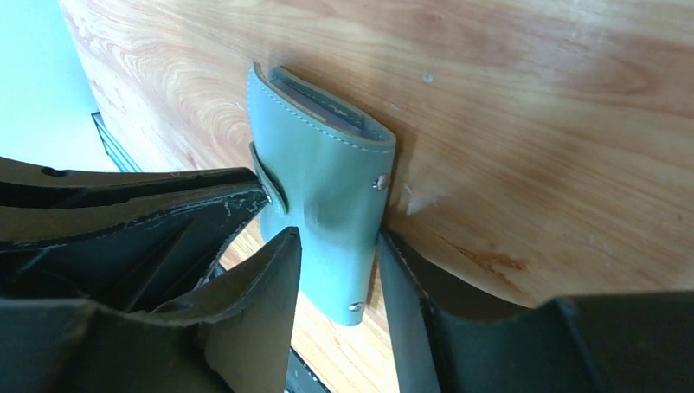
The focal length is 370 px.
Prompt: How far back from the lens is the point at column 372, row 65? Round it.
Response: approx. 0.12 metres

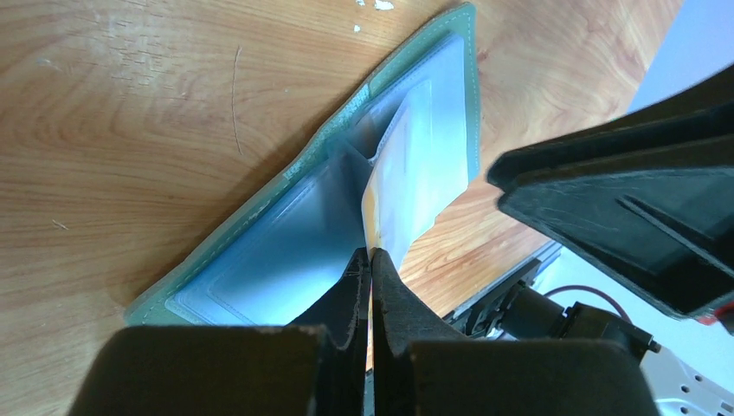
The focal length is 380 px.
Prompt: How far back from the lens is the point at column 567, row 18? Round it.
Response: approx. 0.24 metres

